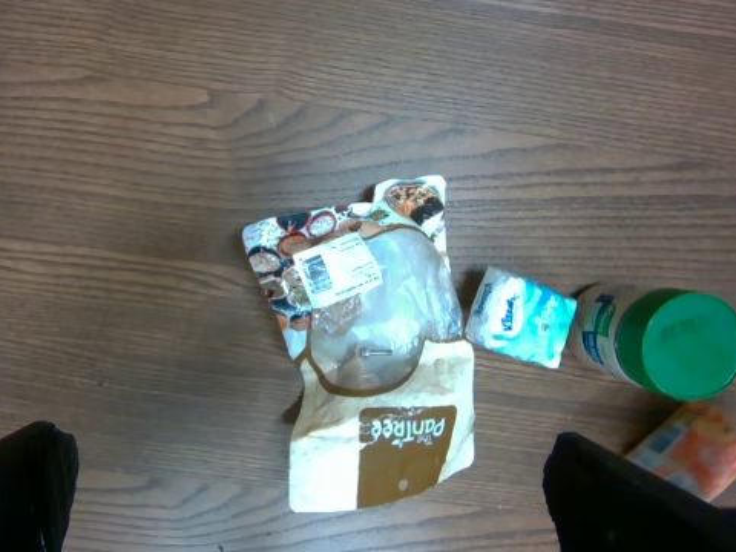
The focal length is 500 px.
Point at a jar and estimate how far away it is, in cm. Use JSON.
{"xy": [661, 336], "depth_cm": 29.3}
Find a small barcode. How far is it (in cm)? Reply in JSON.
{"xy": [321, 284], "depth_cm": 31.5}
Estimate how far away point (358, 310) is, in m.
0.337
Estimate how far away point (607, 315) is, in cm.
32.4
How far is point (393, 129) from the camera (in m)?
0.362
